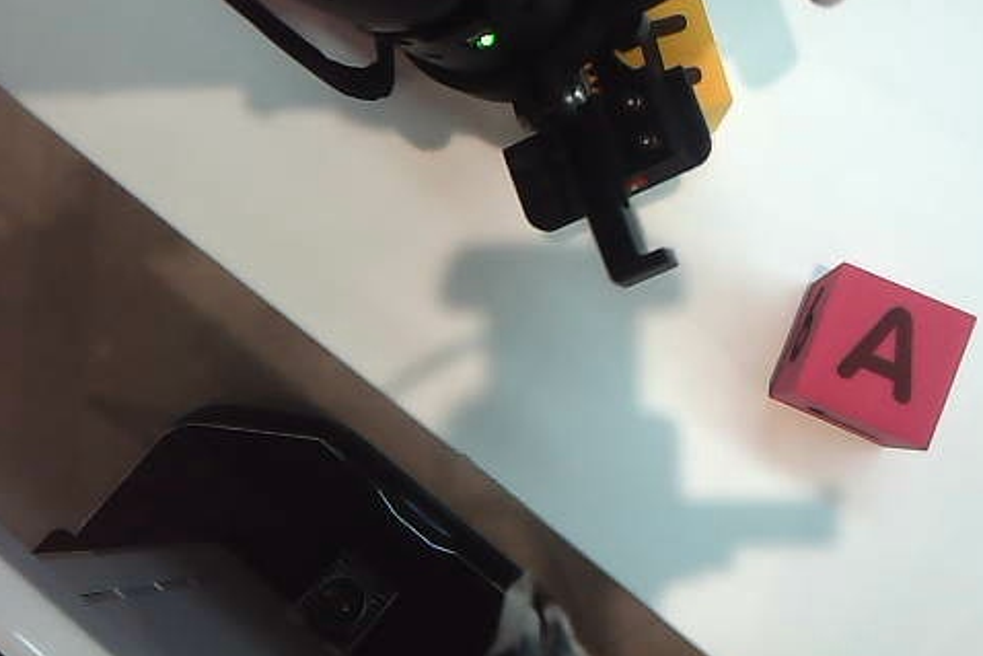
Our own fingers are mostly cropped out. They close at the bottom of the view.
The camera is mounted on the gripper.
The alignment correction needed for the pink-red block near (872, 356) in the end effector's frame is 9.0 centimetres to the right and 11.2 centimetres down.
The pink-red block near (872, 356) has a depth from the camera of 32.5 centimetres.
